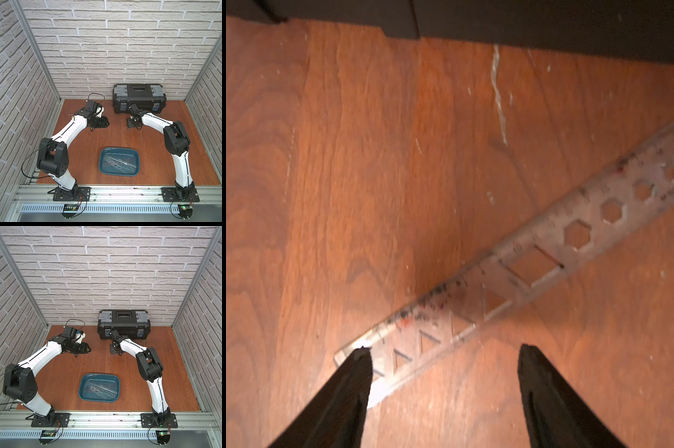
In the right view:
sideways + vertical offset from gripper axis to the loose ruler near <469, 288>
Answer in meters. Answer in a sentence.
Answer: That's 0.009 m to the right and 0.004 m up.
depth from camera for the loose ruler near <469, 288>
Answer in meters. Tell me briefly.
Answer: Depth: 0.126 m.
